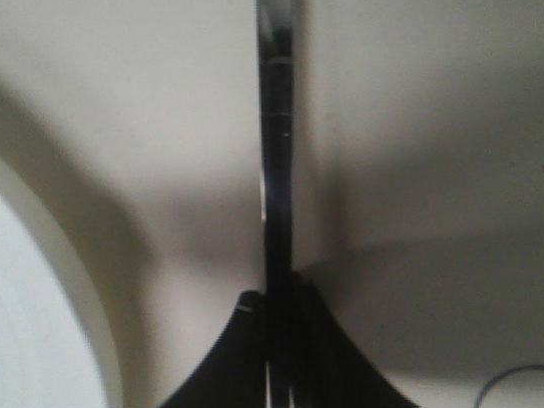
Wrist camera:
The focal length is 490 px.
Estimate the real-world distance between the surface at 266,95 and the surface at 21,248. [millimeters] 78mm
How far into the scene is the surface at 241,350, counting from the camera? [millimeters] 86mm
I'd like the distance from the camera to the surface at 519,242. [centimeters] 11.2cm
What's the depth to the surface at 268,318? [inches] 4.8in
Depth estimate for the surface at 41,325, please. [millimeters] 141mm
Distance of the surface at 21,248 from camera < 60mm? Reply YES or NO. NO
